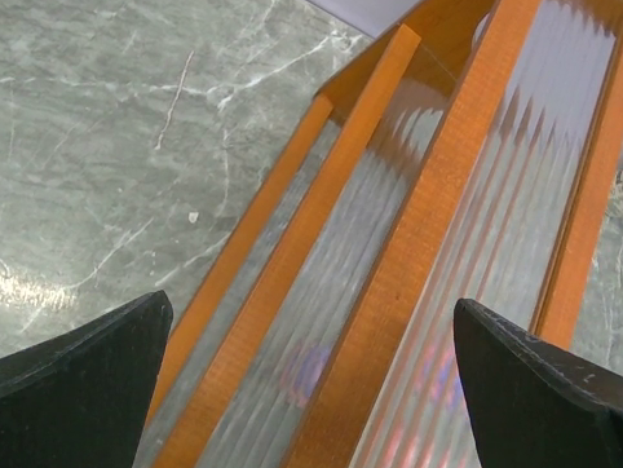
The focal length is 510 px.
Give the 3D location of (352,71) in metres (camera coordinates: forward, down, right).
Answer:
(0.465, -0.148, 0.037)

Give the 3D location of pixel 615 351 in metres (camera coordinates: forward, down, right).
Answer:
(0.710, 0.170, 0.442)

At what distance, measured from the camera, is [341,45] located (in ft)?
1.86

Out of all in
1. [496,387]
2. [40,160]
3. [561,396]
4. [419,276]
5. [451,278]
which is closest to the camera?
[561,396]

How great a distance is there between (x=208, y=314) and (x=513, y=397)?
347 millimetres

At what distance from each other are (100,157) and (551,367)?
41.2 centimetres

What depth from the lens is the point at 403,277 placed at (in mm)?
187

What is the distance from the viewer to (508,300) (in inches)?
8.78

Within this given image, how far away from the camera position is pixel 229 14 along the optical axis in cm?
50.8

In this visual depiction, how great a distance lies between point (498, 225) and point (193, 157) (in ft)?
1.03

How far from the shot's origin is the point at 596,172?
0.842ft

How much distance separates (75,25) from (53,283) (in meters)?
0.22

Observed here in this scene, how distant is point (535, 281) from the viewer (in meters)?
0.23

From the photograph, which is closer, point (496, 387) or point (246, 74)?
point (496, 387)

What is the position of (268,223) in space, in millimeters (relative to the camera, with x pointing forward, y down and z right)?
(477, -10, -40)

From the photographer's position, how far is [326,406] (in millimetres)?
165

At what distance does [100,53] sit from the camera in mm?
442

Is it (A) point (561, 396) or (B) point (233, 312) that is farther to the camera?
(B) point (233, 312)

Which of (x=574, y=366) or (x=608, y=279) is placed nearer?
(x=574, y=366)

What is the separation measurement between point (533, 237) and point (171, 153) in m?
0.33

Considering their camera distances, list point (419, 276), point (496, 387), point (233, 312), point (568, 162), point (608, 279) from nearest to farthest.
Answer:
1. point (496, 387)
2. point (419, 276)
3. point (568, 162)
4. point (233, 312)
5. point (608, 279)

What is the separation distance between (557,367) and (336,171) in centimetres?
26.7

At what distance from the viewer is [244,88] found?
1.645 feet
